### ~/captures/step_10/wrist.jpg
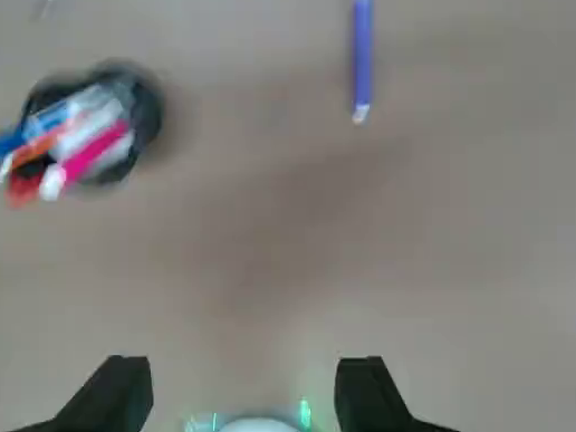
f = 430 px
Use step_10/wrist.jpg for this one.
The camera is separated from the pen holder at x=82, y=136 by 13.3in.
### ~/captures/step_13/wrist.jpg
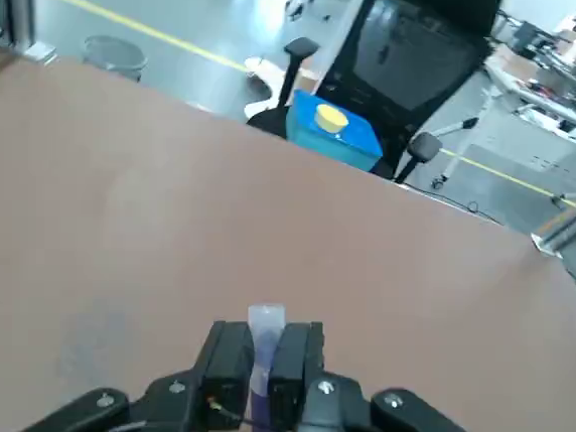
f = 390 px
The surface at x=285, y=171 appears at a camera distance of 27.9in.
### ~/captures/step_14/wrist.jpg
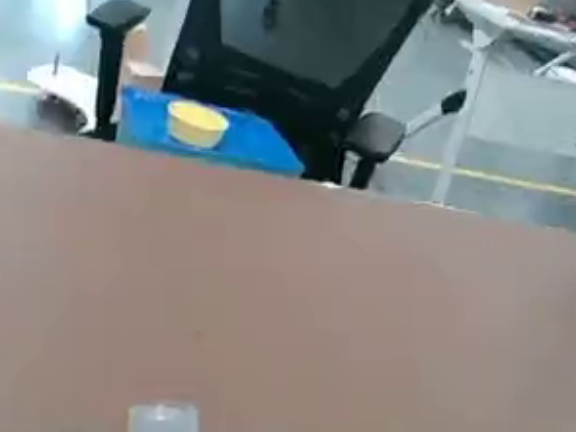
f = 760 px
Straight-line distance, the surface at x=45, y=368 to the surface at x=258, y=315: 7.5in.
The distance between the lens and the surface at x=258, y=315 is 24.1in.
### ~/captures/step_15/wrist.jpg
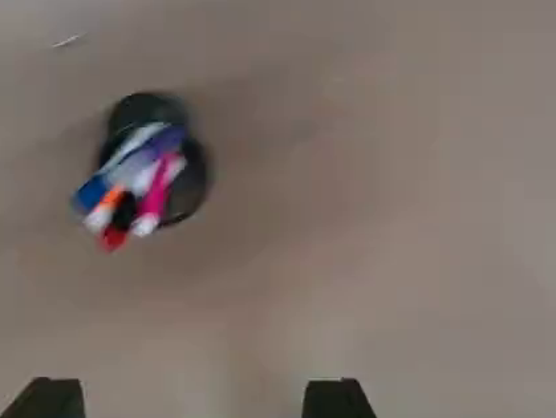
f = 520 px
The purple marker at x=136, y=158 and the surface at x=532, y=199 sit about 18.6in from each other.
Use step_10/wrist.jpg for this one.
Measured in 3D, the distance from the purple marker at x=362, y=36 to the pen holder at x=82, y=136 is 9.9in.
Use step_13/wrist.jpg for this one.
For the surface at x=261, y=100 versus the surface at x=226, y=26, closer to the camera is the surface at x=261, y=100.
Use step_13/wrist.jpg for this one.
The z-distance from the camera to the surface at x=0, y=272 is 15.6in.
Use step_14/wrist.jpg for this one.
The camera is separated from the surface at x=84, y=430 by 17.5in.
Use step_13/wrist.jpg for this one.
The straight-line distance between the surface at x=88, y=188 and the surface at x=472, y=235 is 28.3in.
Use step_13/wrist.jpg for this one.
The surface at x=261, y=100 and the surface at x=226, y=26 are 38.8in apart.
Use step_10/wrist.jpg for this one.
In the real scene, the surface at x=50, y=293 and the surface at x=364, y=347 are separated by 16.0in, point to point.
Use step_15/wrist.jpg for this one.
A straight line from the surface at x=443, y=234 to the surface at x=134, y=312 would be 14.3in long.
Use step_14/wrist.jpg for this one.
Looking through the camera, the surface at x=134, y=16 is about 56.7in away.
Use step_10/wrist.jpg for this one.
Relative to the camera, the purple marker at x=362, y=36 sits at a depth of 15.2in.
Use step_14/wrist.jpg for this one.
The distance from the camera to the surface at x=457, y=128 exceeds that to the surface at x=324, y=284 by 71.6in.
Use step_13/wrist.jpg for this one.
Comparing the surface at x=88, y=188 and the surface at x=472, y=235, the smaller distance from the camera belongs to the surface at x=88, y=188.
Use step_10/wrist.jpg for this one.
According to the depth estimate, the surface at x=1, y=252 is 19.6in from the camera.
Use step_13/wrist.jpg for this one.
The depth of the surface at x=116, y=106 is 25.5in.
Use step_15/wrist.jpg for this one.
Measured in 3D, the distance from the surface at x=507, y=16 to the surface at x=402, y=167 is 6.7in.
